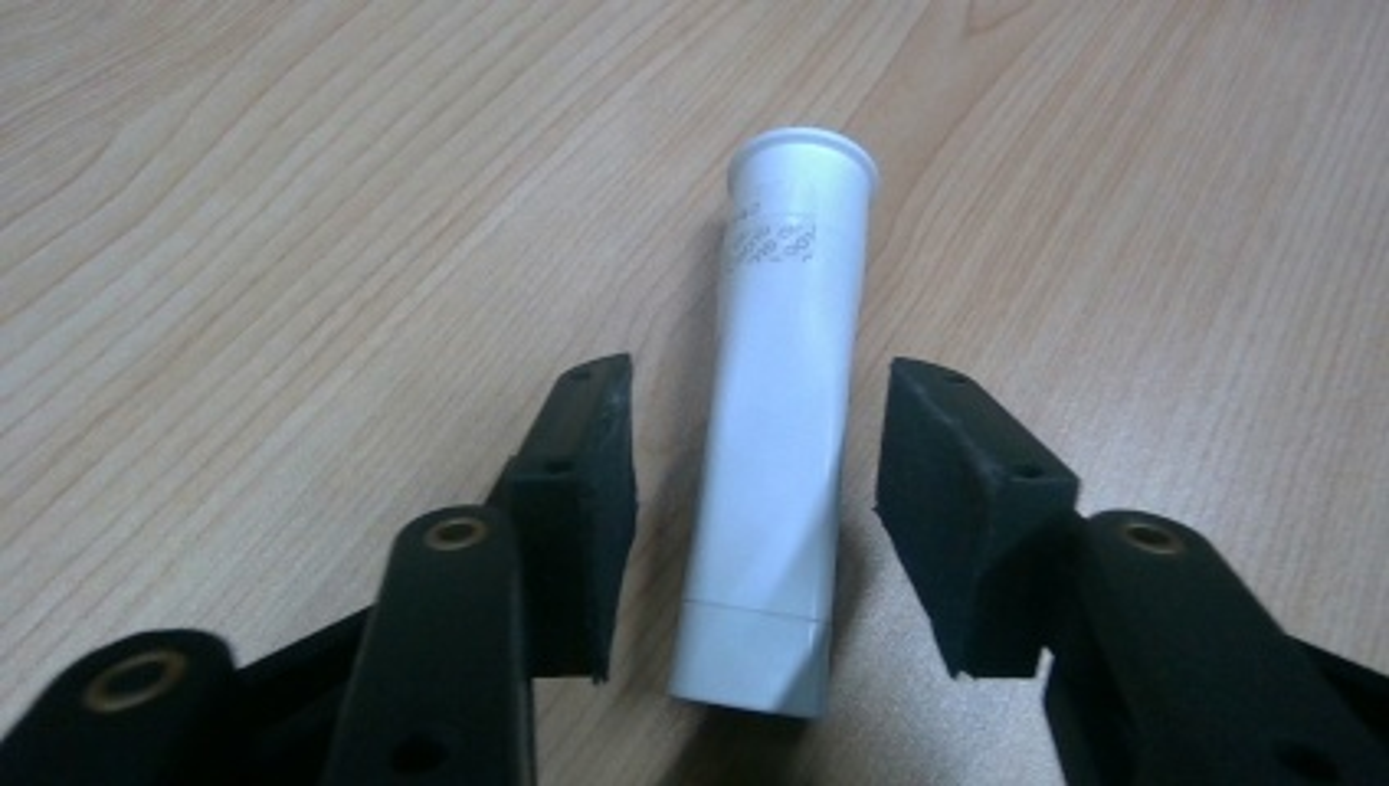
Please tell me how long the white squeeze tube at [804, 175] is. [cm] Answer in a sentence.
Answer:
The true length of the white squeeze tube at [804, 175], not its pixel size, is 8.7 centimeters.
